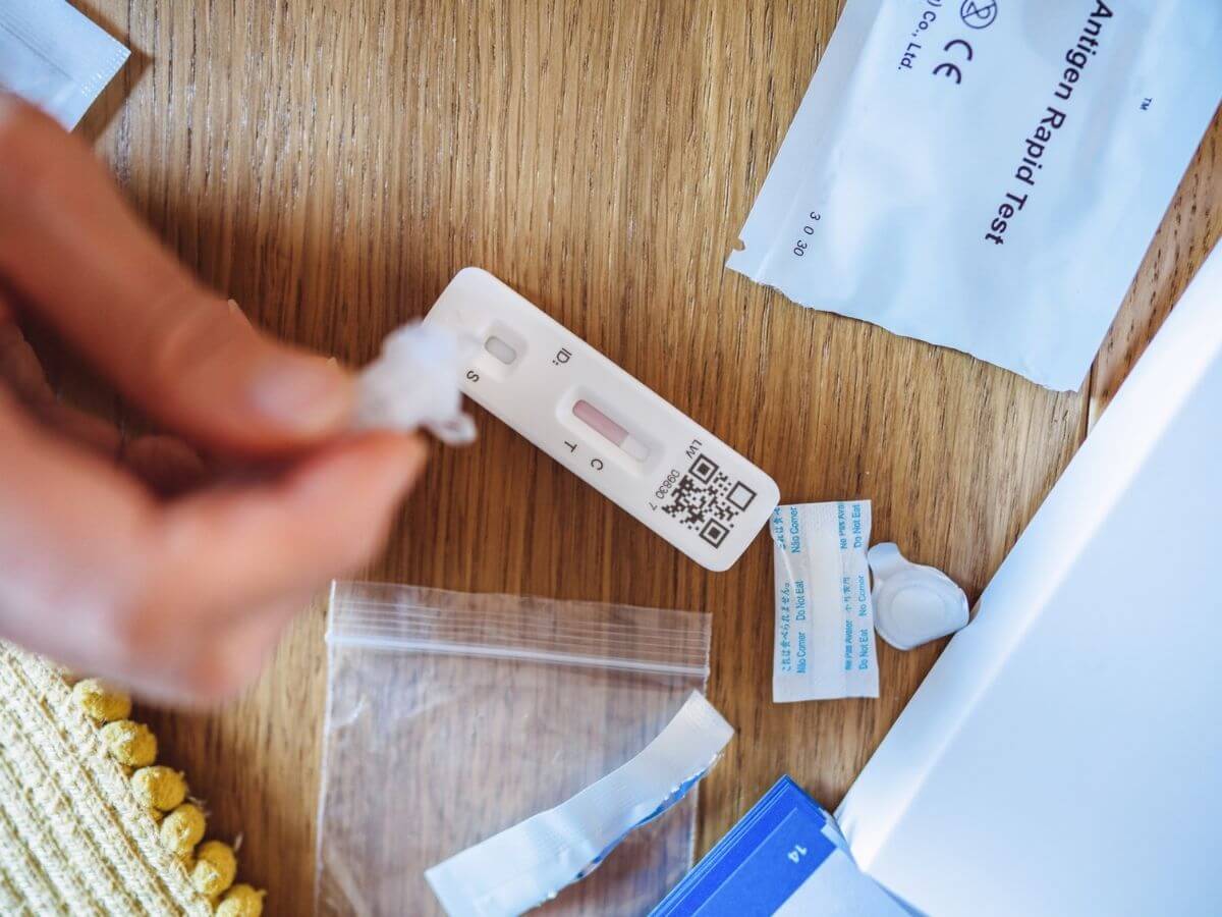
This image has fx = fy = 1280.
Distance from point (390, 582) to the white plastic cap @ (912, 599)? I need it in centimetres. It's about 9.3 cm.
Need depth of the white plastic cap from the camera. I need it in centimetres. Looks like 22.7 cm.
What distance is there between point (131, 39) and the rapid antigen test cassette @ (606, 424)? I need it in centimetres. Close to 10.9 cm.
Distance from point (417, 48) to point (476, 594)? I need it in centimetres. Just about 9.8 cm.
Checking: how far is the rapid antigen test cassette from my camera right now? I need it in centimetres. Maybe 22.5 cm.
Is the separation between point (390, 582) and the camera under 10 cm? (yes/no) no
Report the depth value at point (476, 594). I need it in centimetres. It's 23.2 cm away.
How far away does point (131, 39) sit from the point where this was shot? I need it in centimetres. About 22.8 cm.
